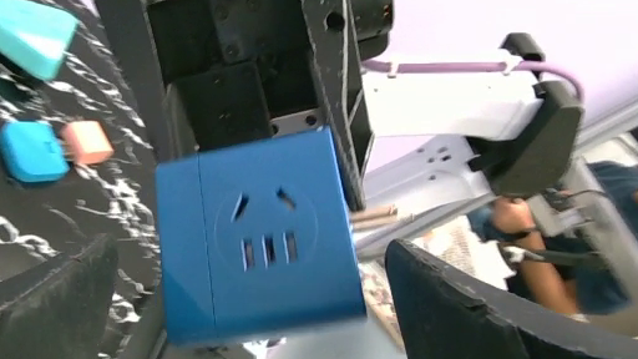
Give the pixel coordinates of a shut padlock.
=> I don't see a shut padlock.
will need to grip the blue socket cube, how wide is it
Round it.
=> 0.05 metres.
